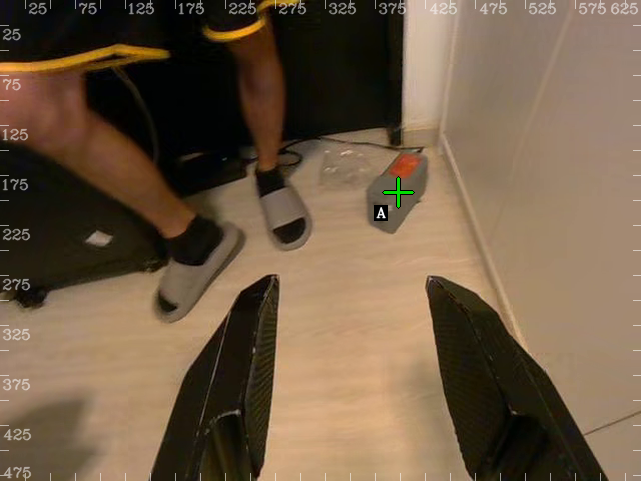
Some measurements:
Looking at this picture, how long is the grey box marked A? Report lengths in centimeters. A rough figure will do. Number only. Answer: 20
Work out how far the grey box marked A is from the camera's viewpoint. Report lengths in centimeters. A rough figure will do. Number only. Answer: 90
